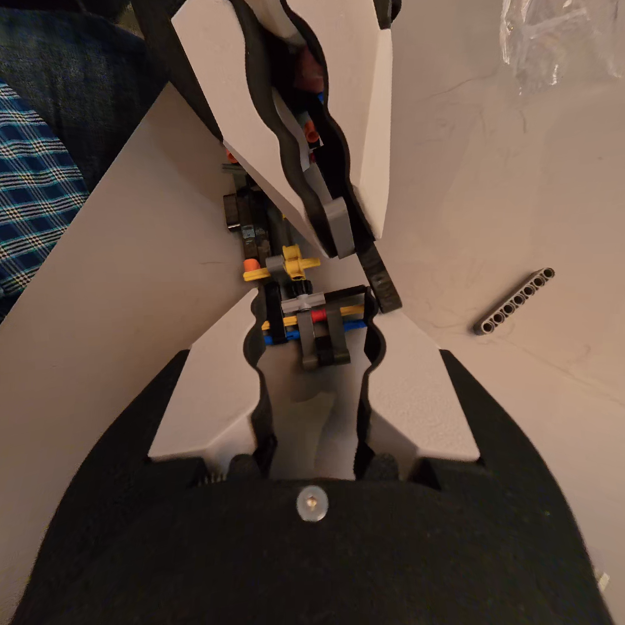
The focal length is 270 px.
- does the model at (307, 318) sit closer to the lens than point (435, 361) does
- no
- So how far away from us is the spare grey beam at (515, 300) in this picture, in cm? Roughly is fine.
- Around 15 cm.
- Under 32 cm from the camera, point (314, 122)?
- yes
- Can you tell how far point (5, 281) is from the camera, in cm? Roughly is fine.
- About 19 cm.
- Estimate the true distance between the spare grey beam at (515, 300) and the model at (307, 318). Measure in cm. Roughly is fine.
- About 12 cm apart.
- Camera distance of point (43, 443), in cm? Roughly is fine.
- It's roughly 15 cm from the lens.
